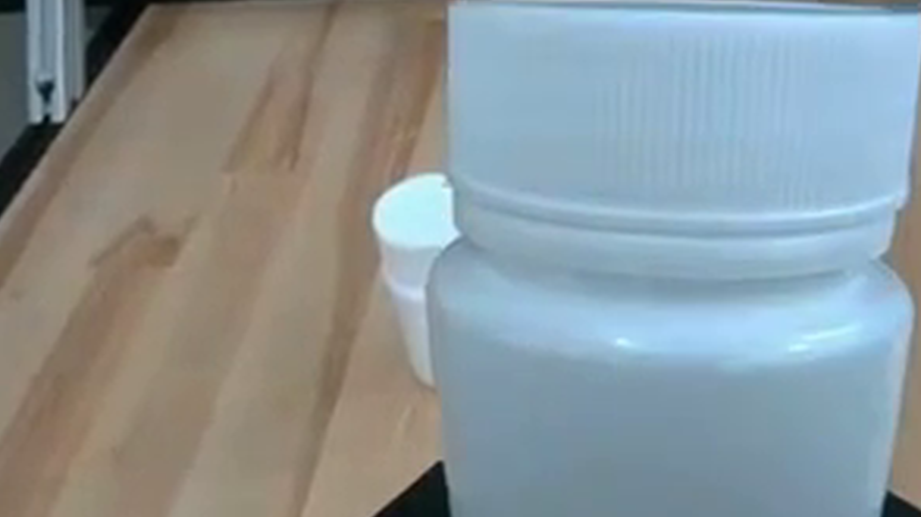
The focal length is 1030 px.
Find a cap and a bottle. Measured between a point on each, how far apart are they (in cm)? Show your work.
Cap: at (675, 126), depth ≈ 6.2 cm
Bottle: at (675, 314), depth ≈ 6.5 cm
Difference in the image plane ≈ 1.1 cm
Depth difference = 6.5 - 6.2 = 0.3 cm
Distance = √(difference in the image plane² + depth difference²) = √(1.1² + 0.3²) = 1.1 cm
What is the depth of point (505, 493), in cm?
7.3
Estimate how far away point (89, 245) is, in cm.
44.1
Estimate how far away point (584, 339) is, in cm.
6.5
